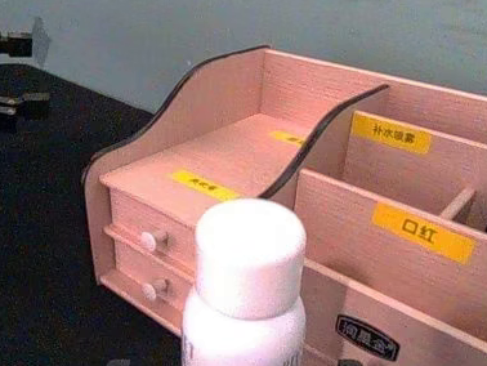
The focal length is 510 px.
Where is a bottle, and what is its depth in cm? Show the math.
Pixel: (244, 317)
Edge pixels: (182, 340), (303, 340)
Apparent size = 303 - 182 = 121 px
True size ≈ 4.1 cm
Distance = focal length · true size / apparent size = 510 · 4.1 / 121 = 17.3 cm
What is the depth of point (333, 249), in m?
0.294
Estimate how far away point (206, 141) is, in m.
0.377
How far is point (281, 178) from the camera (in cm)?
28.6
